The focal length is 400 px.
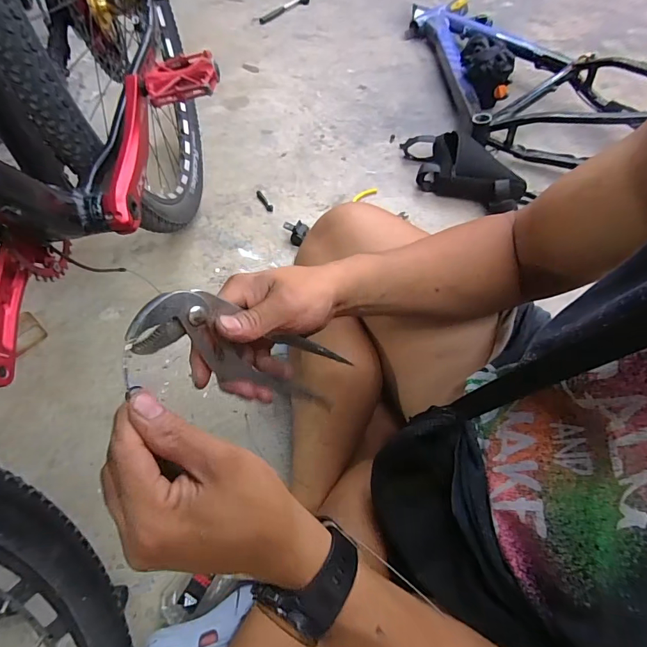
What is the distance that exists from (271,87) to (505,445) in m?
1.26

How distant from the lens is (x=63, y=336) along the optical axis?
735 mm

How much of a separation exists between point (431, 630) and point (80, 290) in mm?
817

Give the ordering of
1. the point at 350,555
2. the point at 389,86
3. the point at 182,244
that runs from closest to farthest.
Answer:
1. the point at 350,555
2. the point at 182,244
3. the point at 389,86

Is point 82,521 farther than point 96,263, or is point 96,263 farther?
point 96,263

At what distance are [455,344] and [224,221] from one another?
625 millimetres

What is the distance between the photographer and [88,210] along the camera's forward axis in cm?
45.4

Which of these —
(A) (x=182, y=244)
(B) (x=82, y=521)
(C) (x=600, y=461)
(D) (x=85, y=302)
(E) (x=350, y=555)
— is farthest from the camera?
(A) (x=182, y=244)

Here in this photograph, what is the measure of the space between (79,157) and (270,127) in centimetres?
73.3

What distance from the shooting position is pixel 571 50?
4.685 ft

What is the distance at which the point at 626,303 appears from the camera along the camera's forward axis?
0.928ft

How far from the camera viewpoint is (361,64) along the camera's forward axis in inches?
52.61

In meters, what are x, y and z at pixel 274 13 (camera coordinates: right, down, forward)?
(-0.187, -1.162, 1.564)

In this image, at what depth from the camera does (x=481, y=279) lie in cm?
42.6

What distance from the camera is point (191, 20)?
4.925 feet

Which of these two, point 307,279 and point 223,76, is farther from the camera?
point 223,76

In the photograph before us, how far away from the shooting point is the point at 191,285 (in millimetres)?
820

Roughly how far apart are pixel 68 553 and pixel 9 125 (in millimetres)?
419

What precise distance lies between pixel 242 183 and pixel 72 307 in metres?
0.48

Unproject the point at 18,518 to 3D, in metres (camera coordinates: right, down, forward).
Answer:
(-0.236, 0.150, 0.294)

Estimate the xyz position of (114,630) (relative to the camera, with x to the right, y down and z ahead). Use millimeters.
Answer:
(-207, 302, 374)

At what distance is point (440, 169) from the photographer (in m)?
0.93

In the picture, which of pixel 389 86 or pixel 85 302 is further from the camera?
pixel 389 86
